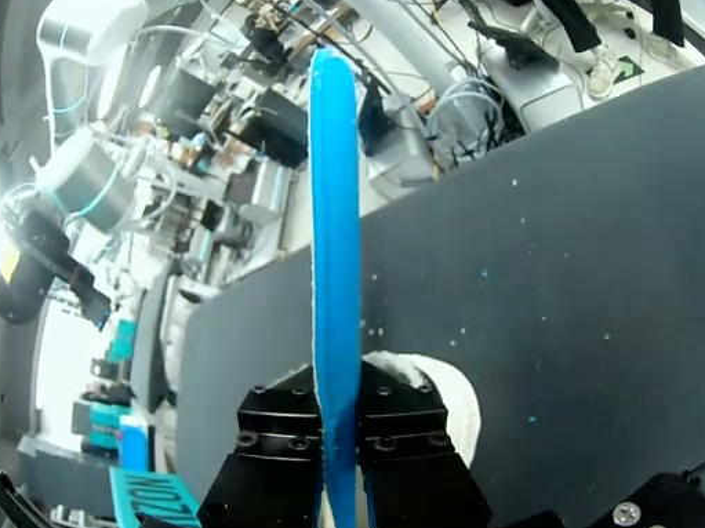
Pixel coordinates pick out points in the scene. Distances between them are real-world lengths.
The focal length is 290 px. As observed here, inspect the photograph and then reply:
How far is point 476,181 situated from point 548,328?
4.36 inches

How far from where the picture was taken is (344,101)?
0.212 feet

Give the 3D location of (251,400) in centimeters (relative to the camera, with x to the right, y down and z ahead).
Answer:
(-3.1, 4.3, 8.1)

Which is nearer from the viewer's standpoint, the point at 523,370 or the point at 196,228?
the point at 523,370

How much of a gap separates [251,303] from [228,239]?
203.1 cm

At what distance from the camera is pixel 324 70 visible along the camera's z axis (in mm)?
64

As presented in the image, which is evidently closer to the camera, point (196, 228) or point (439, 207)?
point (439, 207)

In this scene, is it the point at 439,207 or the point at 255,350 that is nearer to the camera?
the point at 439,207

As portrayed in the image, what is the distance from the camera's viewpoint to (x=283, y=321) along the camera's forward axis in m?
0.295

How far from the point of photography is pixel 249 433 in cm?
7.2

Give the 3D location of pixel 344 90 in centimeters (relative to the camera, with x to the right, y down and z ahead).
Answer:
(-0.2, -4.4, 6.5)

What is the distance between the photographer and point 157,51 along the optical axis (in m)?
3.732

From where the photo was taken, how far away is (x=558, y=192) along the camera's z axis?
0.456 ft

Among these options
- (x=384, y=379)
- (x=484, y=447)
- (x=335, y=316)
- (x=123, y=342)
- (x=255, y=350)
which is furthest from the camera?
(x=123, y=342)

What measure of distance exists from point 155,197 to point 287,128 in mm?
2353

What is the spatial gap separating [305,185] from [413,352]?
1949 millimetres

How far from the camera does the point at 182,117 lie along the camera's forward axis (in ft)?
5.793

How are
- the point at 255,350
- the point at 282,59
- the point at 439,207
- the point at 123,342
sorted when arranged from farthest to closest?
1. the point at 282,59
2. the point at 123,342
3. the point at 255,350
4. the point at 439,207

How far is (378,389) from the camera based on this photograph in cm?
8.9

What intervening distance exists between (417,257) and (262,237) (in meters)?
1.943

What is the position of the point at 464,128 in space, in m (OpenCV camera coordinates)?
(0.396, -0.474, 0.894)

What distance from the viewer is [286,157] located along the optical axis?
214.4 centimetres

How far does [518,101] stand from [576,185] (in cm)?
74.3
